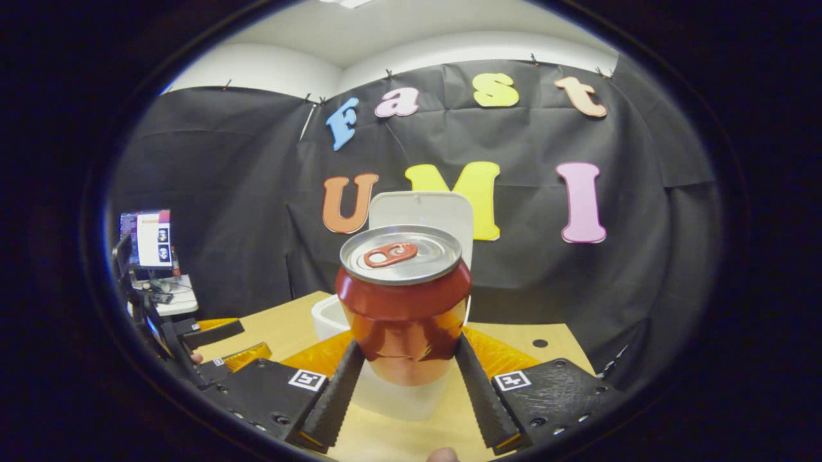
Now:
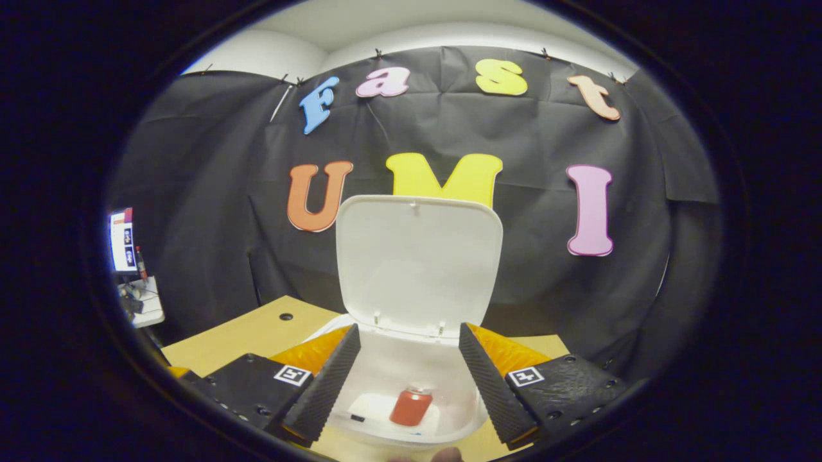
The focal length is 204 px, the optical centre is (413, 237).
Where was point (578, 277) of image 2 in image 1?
[578, 264]
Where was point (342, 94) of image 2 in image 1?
[363, 113]
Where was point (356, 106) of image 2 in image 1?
[377, 125]
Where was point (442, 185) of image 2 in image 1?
[451, 189]
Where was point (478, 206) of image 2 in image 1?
[454, 196]
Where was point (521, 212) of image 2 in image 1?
[519, 208]
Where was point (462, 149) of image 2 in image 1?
[466, 158]
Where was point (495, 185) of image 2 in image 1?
[494, 187]
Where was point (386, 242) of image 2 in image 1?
[399, 223]
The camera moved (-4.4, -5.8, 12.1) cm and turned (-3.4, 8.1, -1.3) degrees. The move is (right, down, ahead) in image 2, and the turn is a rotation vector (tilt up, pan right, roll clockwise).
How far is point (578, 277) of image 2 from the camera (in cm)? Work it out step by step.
Same point in image 1: (578, 264)
Lens distortion: too large to triangulate
Estimated depth ≈ 44.8 cm
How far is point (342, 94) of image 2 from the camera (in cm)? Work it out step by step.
Same point in image 1: (363, 113)
Lens distortion: too large to triangulate
Estimated depth ≈ 66.5 cm
